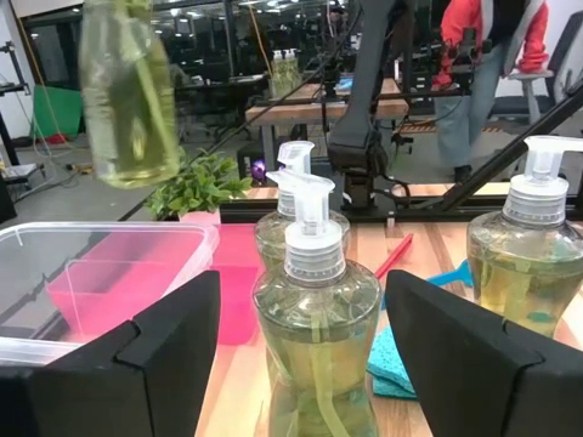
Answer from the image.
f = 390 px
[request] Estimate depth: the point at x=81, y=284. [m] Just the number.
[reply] 0.442
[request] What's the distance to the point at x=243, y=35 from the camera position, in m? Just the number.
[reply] 4.106
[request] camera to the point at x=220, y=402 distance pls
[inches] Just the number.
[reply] 14.5
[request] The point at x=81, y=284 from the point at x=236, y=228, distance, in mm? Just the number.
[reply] 227
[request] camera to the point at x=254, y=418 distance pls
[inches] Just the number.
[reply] 13.8
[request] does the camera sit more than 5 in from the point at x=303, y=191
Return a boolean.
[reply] true
